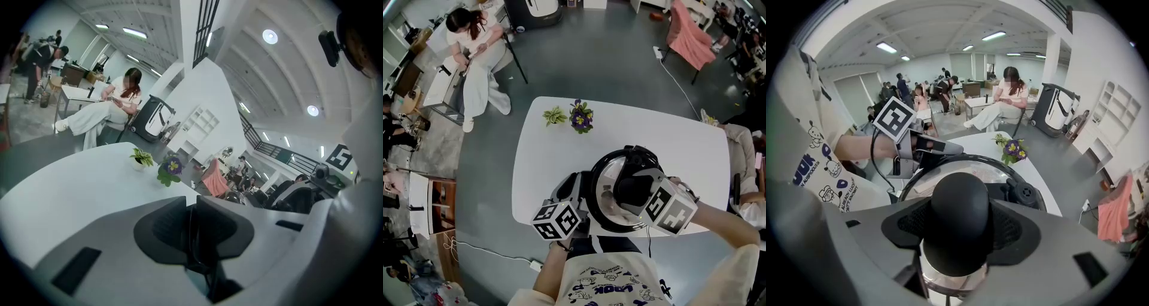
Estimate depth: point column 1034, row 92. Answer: Roughly 3589 millimetres.
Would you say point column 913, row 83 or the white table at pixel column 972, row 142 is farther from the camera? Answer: The farther one is point column 913, row 83.
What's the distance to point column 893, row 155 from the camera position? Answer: Somewhere near 174 millimetres.
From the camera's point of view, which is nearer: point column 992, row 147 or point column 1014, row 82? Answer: Point column 992, row 147 is nearer.
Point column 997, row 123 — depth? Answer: About 1239 millimetres.
